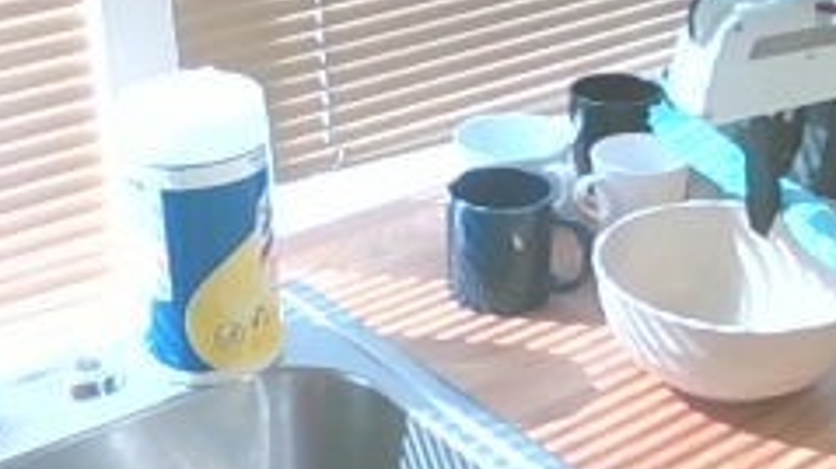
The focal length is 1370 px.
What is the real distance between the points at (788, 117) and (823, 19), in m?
0.066
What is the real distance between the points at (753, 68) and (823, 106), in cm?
8.0
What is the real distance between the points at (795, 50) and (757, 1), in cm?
5.0
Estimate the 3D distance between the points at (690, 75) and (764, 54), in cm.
4.7
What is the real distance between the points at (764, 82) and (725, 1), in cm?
6.2
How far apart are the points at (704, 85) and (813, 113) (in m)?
0.111
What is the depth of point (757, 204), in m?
0.889
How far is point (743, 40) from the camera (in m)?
0.795
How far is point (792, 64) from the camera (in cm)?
81.9
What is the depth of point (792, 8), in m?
0.798
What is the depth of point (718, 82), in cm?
80.2
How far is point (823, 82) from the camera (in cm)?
83.6
